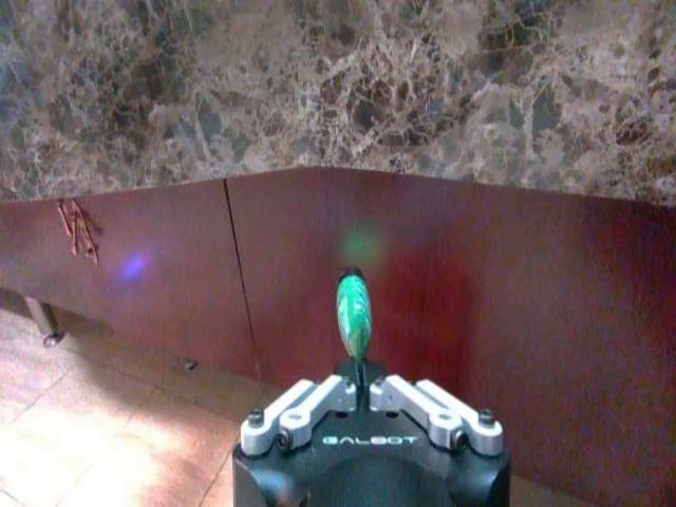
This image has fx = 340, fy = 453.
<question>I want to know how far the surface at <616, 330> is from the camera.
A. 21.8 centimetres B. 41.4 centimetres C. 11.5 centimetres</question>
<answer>B. 41.4 centimetres</answer>
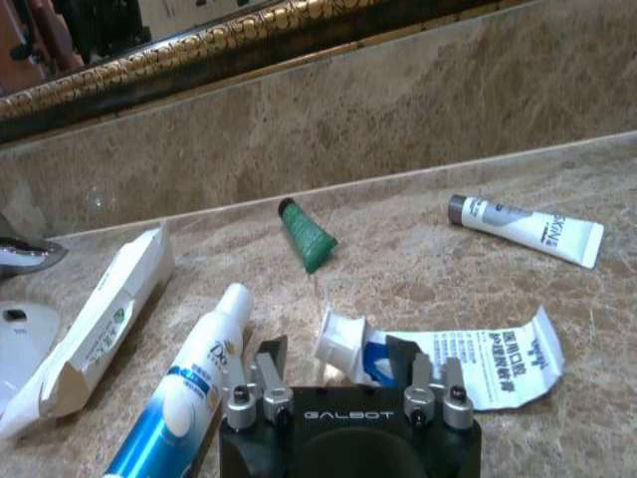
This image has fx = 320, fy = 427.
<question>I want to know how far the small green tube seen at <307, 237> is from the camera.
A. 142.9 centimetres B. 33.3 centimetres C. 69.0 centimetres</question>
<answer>B. 33.3 centimetres</answer>
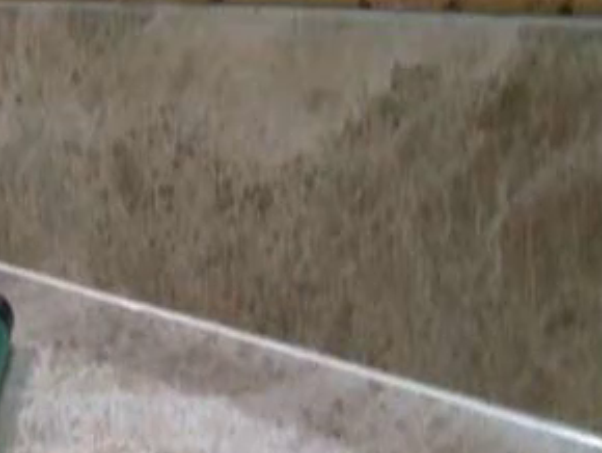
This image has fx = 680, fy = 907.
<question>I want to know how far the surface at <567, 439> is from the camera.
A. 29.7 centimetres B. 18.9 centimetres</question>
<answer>A. 29.7 centimetres</answer>
